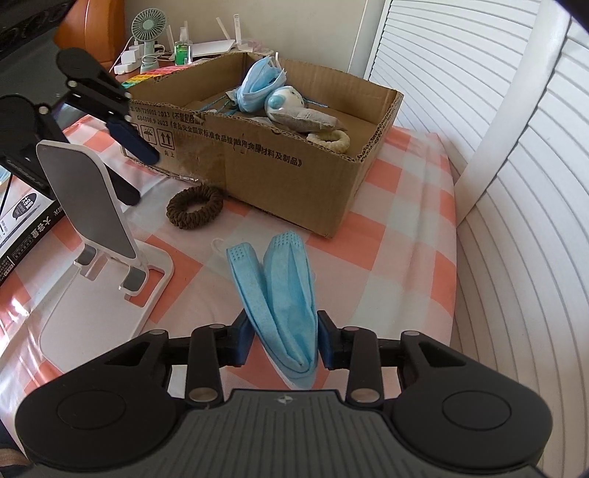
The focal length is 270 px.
Point to a green bottle, then give the depth in centimeters. Write not visible for anything that's not in the picture.
(182, 50), 59.2 cm

Give the pixel coordinates of a router. Write not visible for anything that's not in the picture.
(217, 44)

Give a pixel on the white phone stand, and its distance along the optical axis in centimeters. Write not visible for anything that's not in the picture.
(110, 235), 13.6 cm

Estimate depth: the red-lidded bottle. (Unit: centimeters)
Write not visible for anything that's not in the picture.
not visible

